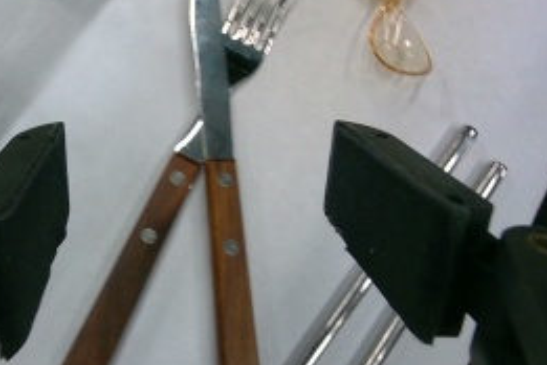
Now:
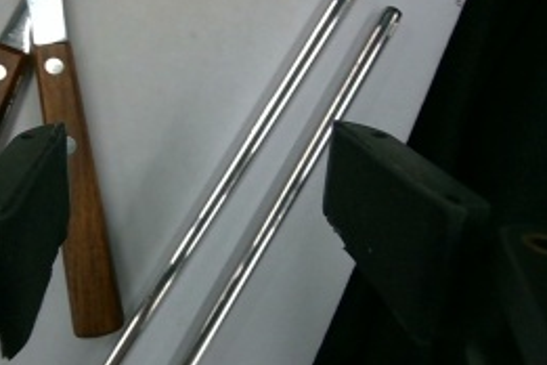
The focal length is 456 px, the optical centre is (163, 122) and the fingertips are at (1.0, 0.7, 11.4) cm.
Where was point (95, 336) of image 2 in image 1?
out of view
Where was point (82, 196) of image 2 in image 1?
[240, 291]
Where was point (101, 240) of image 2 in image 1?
[251, 332]
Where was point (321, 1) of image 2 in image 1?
[436, 147]
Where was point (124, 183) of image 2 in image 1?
[268, 282]
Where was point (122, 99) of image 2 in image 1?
[270, 211]
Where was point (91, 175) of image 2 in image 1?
[246, 275]
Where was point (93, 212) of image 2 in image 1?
[246, 307]
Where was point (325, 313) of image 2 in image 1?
out of view
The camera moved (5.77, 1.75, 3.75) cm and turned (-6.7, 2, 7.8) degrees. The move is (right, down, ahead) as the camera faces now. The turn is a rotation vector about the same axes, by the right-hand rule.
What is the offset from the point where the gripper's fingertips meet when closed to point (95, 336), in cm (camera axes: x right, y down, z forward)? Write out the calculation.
In image 1: out of view, so can't triangulate
Estimated depth ~ 14.3 cm
Right of the camera = (x - centre x) * depth / focal length = (95 - 163) * 14.3 / 456 = -2.1 cm
Down from the camera = (y - centre y) * depth / focal length = (336 - 122) * 14.3 / 456 = 6.7 cm
Offset = (right, down, depth) - fingertips = (-2.1, 6.7, 14.3) - (1.0, 0.7, 11.4) = (-3.1, 6.0, 2.9) cm
Between the fingers? no
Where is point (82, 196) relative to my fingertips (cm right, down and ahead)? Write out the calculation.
In image 1: (240, 291)
Lens distortion: small
Without the rotation = (240, 291) rotated by (6.7, -2, -7.8) degrees = (239, 222)
Shift in x = 239 - 82 = 157 px
Pixels from centre = 239 - 163 = 76 px
Depth = (focal length * move right - pixels from centre * move ahead) / shift = (456 * 5.77 - 76 * 3.75) / 157 = (2631.12 - 285) / 157 = 2346.12 / 157 = 14.9 cm
Right of the camera = (x - centre x) * depth / focal length = (82 - 163) * 14.9 / 456 = -2.6 cm
Down from the camera = (y - centre y) * depth / focal length = (196 - 122) * 14.9 / 456 = 2.4 cm
Offset = (right, down, depth) - fingertips = (-2.6, 2.4, 14.9) - (1.0, 0.7, 11.4) = (-3.6, 1.7, 3.5) cm
Between the fingers? no
